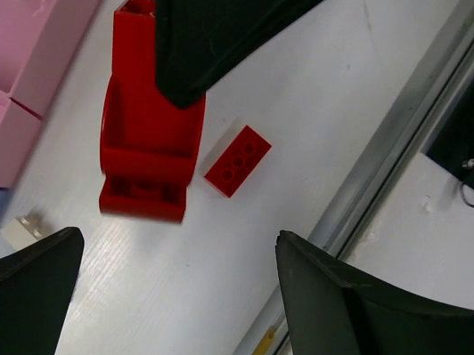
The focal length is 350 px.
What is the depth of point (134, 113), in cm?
11.1
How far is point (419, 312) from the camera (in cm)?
6.3
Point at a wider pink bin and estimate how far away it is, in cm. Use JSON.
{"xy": [9, 42], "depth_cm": 33.0}
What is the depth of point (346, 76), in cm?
35.3
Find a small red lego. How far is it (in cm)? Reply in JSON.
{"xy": [249, 147], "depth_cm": 32.7}
